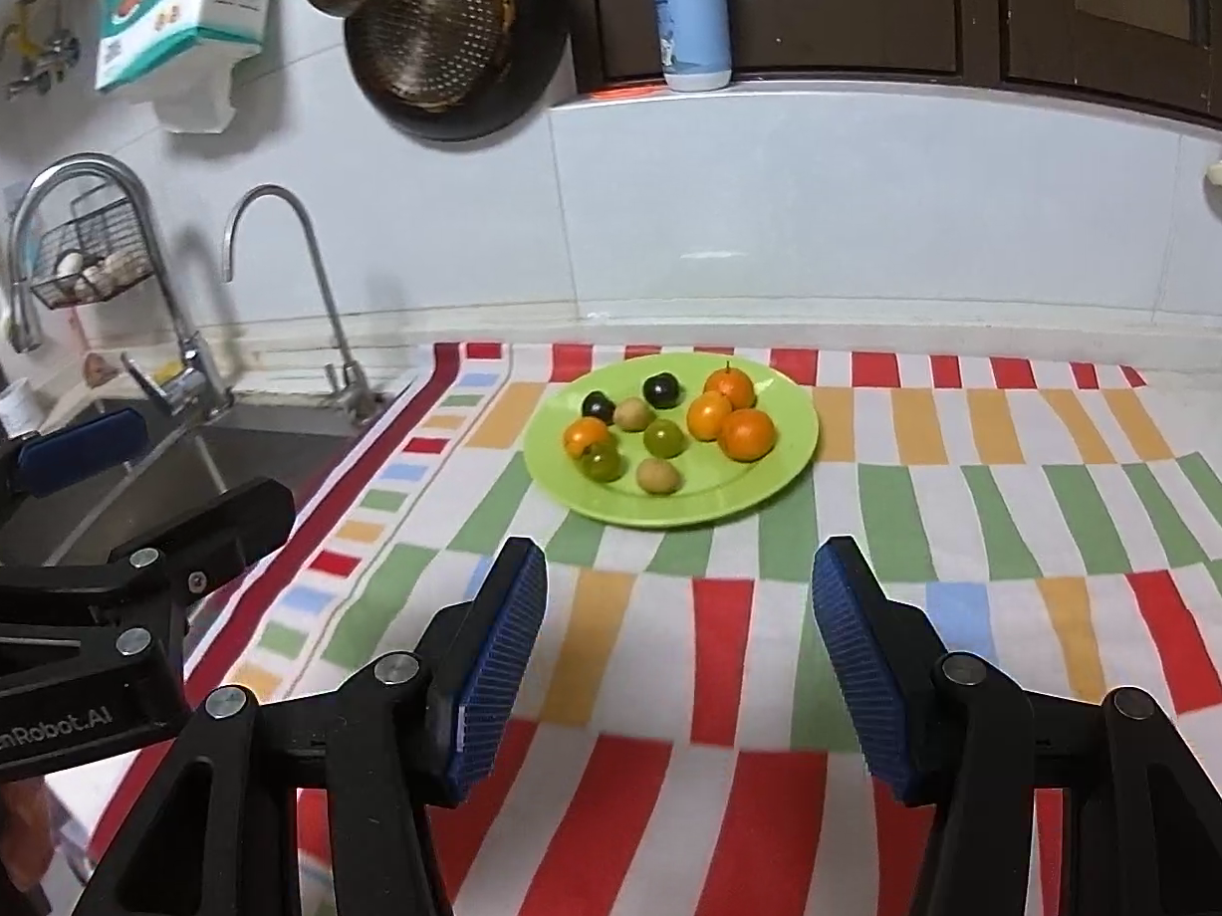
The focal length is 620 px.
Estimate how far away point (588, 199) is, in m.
0.527
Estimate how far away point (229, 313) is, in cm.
65.9
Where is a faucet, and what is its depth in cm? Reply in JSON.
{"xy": [352, 390], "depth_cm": 54.5}
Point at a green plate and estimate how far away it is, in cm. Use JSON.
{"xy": [717, 485], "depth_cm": 41.3}
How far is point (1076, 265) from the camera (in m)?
0.481
